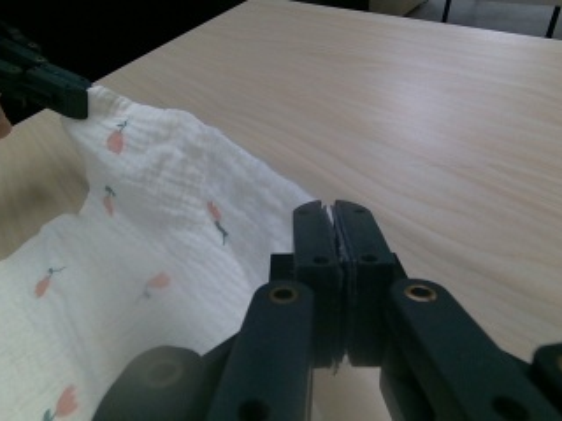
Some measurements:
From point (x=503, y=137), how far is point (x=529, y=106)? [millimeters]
~43 mm

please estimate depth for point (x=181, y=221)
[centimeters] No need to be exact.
~26 cm

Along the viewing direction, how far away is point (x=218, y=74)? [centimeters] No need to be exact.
~46 cm

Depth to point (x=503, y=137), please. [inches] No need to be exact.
~10 in

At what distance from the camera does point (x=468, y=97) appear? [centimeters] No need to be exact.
~31 cm

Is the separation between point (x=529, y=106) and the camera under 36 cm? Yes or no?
yes

